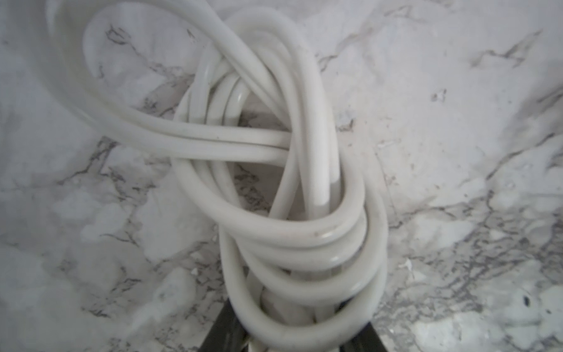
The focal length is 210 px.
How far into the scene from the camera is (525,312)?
9.4 cm

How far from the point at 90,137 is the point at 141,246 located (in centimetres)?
6.1

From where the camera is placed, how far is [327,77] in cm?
10.5

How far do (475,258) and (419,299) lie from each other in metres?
0.032

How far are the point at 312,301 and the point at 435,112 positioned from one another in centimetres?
9.8

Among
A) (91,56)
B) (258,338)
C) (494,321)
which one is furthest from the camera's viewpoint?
(91,56)

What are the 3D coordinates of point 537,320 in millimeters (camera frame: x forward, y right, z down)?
(94, 121, 64)

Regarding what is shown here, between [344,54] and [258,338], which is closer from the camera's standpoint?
[258,338]

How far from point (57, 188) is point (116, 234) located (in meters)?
0.041

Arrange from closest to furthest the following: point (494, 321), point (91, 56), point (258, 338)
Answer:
1. point (258, 338)
2. point (494, 321)
3. point (91, 56)

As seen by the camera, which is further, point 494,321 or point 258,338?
point 494,321

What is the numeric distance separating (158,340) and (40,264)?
76 mm

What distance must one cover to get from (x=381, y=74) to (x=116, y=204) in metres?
0.150

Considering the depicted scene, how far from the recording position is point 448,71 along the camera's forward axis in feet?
0.325

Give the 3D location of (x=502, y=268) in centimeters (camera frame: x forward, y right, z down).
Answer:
(9.6, 10.6, 4.1)

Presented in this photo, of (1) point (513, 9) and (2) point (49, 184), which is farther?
(2) point (49, 184)

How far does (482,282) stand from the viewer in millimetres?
97

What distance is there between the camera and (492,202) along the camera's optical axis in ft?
0.317

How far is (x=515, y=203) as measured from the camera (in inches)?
3.76

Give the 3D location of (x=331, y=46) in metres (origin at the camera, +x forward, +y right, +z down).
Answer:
(0.105, 0.025, -0.060)

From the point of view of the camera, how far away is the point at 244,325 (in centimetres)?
6.6

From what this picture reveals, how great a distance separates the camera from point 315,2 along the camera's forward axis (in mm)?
106

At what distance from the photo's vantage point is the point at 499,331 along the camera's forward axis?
96 mm
